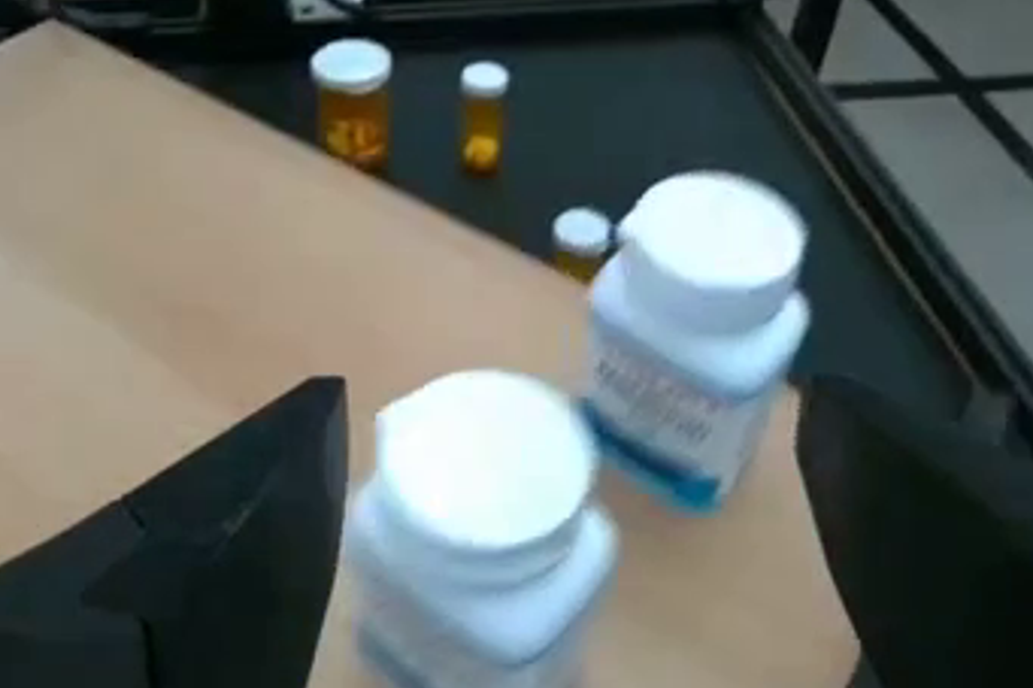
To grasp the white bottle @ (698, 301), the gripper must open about 0.050 metres.
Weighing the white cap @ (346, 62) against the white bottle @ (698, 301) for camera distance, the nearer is the white bottle.
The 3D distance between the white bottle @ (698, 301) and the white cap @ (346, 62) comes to 0.391 metres.
